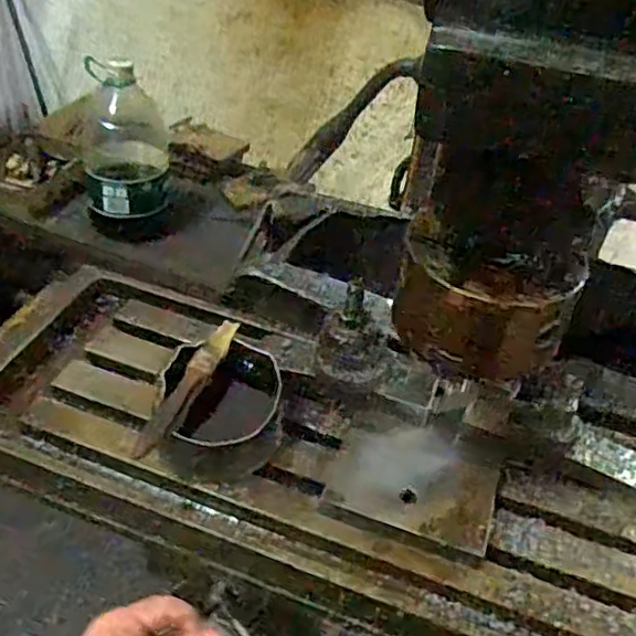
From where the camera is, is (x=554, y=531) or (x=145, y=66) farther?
(x=145, y=66)

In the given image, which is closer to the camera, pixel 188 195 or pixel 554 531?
pixel 554 531

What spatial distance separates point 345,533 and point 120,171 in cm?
116.3

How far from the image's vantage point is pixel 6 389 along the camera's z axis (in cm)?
62.8

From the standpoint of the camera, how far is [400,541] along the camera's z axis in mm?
522

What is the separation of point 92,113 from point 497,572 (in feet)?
4.702

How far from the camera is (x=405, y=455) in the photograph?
0.578 metres

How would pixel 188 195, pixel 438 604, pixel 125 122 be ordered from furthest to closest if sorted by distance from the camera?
pixel 188 195, pixel 125 122, pixel 438 604

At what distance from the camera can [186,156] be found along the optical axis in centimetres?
158.2

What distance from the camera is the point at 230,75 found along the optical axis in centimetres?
184.3

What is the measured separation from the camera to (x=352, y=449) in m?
0.582

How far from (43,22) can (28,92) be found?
0.701 ft

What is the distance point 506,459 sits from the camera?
1.912 ft

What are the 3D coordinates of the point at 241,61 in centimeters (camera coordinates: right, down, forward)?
(-20.3, -68.0, 180.7)

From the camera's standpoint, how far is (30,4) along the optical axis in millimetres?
1999

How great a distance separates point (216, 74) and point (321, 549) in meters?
1.607

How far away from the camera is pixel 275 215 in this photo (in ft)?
2.866

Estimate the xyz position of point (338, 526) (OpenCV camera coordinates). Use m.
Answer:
(0.016, 0.162, 0.538)

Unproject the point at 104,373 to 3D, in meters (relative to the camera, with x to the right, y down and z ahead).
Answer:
(-0.206, 0.054, 0.661)

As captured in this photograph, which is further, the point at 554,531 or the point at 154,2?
the point at 154,2

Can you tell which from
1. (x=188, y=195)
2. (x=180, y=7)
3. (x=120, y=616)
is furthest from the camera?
(x=180, y=7)

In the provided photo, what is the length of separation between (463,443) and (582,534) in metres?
0.115

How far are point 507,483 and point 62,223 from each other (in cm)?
140.0
